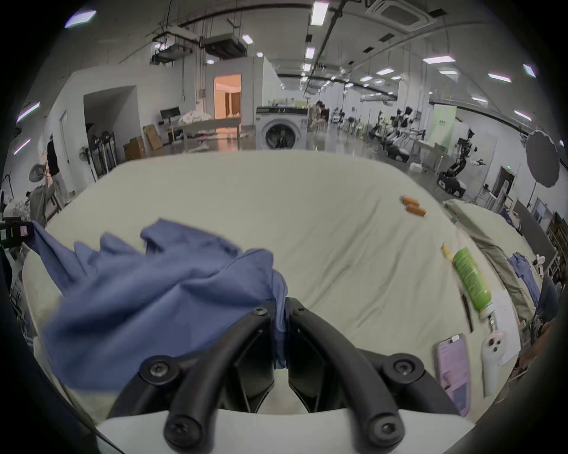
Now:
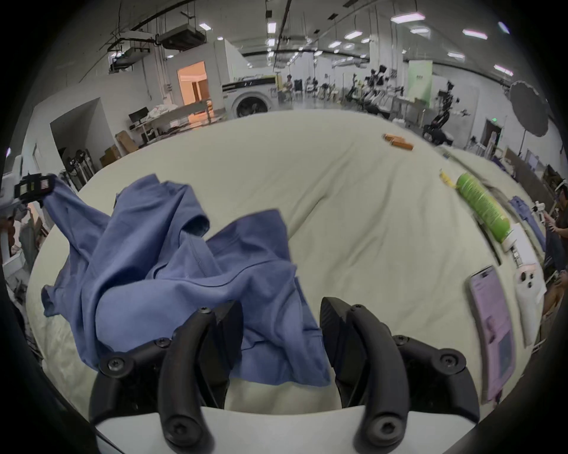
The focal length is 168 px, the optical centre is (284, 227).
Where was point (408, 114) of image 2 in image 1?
[426, 159]
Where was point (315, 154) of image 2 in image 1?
[341, 217]
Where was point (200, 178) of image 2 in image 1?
[239, 220]
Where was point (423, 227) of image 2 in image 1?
[415, 300]
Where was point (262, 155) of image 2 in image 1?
[296, 209]
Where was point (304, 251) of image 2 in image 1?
[326, 312]
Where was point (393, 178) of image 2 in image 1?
[401, 251]
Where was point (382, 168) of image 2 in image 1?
[395, 239]
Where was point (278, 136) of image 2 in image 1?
[309, 188]
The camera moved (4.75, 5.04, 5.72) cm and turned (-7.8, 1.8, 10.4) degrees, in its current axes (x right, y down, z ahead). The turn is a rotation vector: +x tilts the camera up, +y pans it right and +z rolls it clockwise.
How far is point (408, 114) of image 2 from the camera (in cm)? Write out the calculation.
Match in image 1: (426, 159)
Lens distortion: too large to triangulate
Estimated depth: about 352.5 cm
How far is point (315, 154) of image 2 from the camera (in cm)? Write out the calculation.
Match in image 1: (341, 217)
Lens distortion: too large to triangulate
Estimated depth: about 31.0 cm
